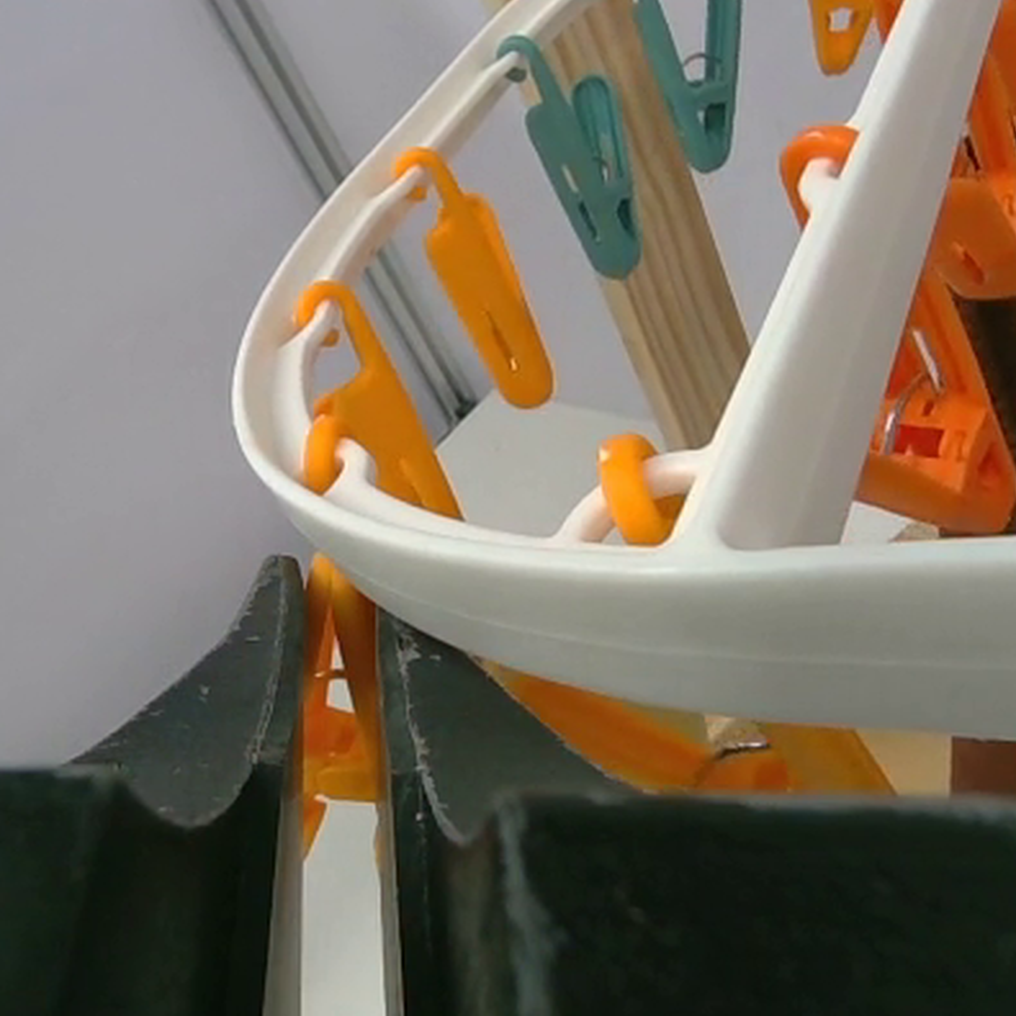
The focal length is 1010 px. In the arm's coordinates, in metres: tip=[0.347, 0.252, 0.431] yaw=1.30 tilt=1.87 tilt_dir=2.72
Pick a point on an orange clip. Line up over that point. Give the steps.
Orange clip: pixel (356, 677)
Spot straight below the gripper: (350, 579)
Error right in the image ≈ -0.003 m
Error up in the image ≈ -0.013 m
Image right, in the arm's axes = (cos(yaw), sin(yaw)) = (cos(1.30), sin(1.30)) = (0.267, 0.964)
Image up, in the arm's axes = (-sin(yaw), cos(yaw)) = (-0.964, 0.267)
Move = error right × image right + error up × image up = -0.003 × (0.267, 0.964) + (-0.013) × (-0.964, 0.267) = (0.012, -0.006) m
Target = tip + move = (0.347, 0.252) + (0.012, -0.006) = (0.359, 0.246) m
Distance to move = √(0.012² + (-0.006)²) = 0.013 m
Lined up to begin with (within 0.02 m)? 0.013 < 0.02, so yes
